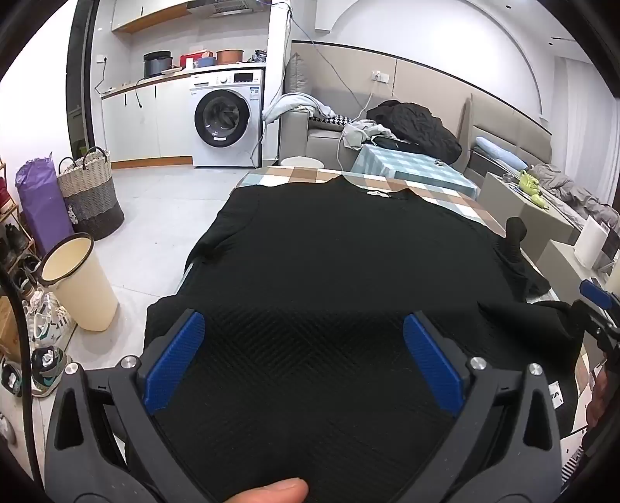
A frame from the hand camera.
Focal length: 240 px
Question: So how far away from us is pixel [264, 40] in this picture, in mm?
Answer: It's 1807 mm away.

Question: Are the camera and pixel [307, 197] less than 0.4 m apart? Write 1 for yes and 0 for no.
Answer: 0

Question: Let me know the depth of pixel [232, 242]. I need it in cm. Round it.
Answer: I'd say 42 cm.

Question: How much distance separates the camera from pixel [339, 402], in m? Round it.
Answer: Around 0.21 m.

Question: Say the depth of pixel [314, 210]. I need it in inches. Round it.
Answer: Roughly 21 in from the viewpoint.

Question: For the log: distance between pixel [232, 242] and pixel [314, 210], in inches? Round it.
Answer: Around 8 in, point to point.

